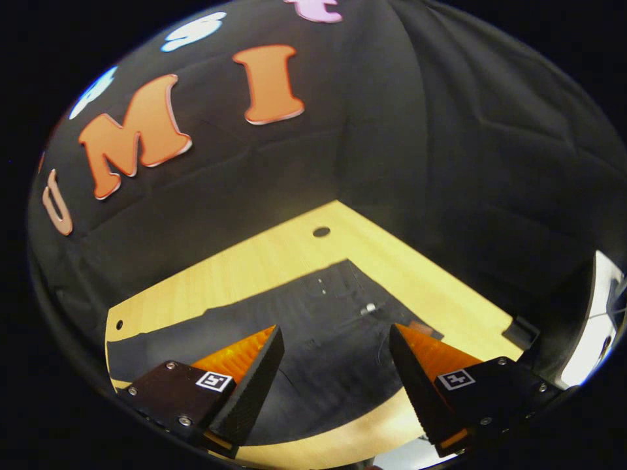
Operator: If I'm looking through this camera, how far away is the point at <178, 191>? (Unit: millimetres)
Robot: 493 millimetres.
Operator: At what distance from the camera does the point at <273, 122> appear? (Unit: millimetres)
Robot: 489 millimetres.
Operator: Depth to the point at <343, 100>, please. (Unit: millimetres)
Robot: 511 millimetres.
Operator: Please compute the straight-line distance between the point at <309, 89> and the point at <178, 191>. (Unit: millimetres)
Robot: 486 millimetres.
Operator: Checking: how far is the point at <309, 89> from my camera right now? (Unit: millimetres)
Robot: 454 millimetres.
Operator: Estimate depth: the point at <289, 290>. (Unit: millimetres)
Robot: 455 millimetres.
